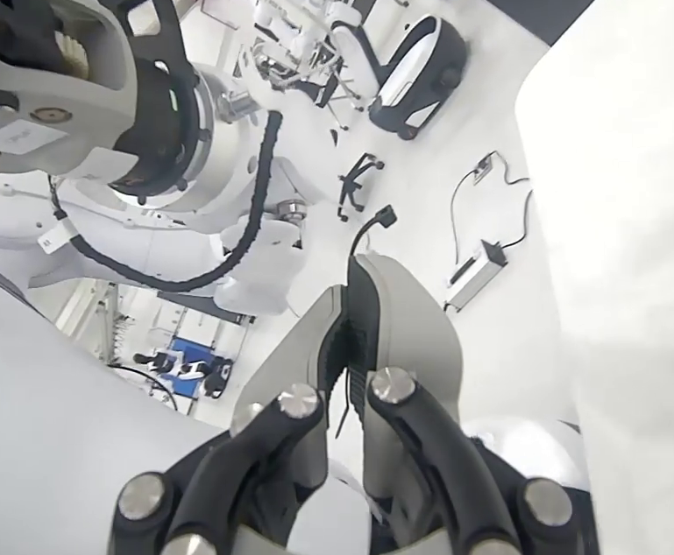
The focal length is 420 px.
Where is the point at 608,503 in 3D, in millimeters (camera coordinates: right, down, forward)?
(168, 139, 247)

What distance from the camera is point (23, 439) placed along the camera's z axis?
1.041 feet

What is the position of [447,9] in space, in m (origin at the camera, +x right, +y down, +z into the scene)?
(0.845, -1.988, 3.087)

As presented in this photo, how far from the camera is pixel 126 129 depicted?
0.492 feet

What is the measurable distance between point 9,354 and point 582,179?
0.51m

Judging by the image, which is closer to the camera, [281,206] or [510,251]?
[281,206]

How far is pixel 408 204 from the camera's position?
2406mm

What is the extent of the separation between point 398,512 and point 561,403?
113.7 cm

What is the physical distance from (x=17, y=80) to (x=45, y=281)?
0.44 meters

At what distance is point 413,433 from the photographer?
0.08 meters

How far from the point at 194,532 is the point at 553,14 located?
1.72 m

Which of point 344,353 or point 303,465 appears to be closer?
point 303,465

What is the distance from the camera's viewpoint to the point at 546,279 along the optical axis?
1261mm

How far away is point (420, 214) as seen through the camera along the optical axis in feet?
7.35

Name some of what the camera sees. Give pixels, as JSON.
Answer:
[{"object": "black zip tie", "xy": [386, 216]}]

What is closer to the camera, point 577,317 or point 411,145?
point 577,317

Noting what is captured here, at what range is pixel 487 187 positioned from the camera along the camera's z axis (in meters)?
1.76

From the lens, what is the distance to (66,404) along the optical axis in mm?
353
